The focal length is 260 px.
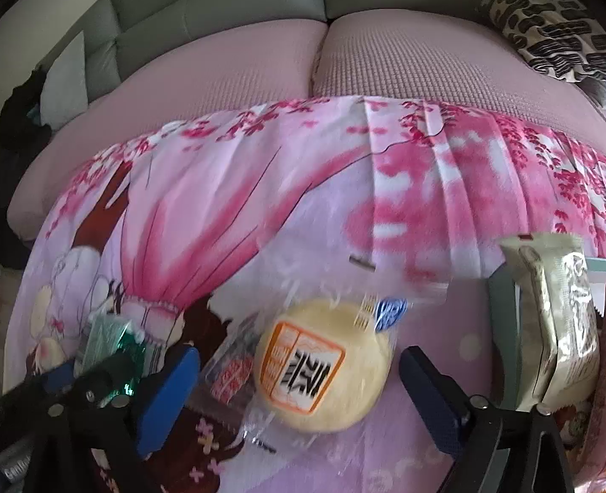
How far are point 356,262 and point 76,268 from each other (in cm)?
24.4

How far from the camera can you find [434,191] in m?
0.149

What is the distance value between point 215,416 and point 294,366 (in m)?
0.072

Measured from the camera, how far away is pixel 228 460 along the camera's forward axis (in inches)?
3.90

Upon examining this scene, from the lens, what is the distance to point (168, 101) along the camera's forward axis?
0.342 metres

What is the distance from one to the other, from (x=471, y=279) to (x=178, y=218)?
0.645 feet

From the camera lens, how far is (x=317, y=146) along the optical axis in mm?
183

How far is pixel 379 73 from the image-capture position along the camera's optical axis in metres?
0.253

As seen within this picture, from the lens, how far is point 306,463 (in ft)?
0.307

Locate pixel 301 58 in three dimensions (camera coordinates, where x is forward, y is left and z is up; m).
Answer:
(0.367, 0.001, 0.329)

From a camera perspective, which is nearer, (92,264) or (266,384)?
(266,384)

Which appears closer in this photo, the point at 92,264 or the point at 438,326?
the point at 438,326

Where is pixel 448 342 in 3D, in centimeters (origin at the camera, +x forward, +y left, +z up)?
(10.8, -7.3, -4.6)

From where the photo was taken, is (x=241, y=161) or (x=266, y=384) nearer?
(x=266, y=384)

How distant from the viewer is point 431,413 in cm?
7.1

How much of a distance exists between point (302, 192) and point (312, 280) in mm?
60

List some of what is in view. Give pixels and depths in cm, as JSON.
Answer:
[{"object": "round yellow cake packet", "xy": [322, 368], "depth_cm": 8.1}]

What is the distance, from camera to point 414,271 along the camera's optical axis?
0.128 m
